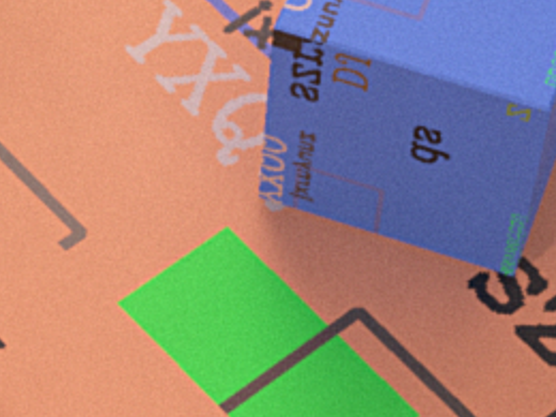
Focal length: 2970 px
[request] How far does the box seen at (x=435, y=48) lie from the point of view of this shot? Tell me briefly.
[reply] Roughly 66.4 cm.
[request] What's the distance from my viewpoint to the spot at (x=460, y=217)? Tell me briefly.
[reply] It's about 69.9 cm away.
[request] Along the viewing direction, how far away is the spot at (x=319, y=45)? Tell me briefly.
[reply] 66.6 cm from the camera.
[request] Depth to the spot at (x=435, y=48), please. Tell me briefly.
[reply] 66.4 cm from the camera.
[request] How far off is the spot at (x=353, y=80) from the box seen at (x=435, y=48)? Tell me briefly.
[reply] Best guess: 2.0 cm.
[request] Quick one: depth of the spot at (x=488, y=103)? Tell me briefly.
[reply] The spot at (x=488, y=103) sits about 66.2 cm away.
[request] Looking at this photo, what's the depth of the spot at (x=497, y=110)? Tell me briefly.
[reply] It's 66.3 cm away.
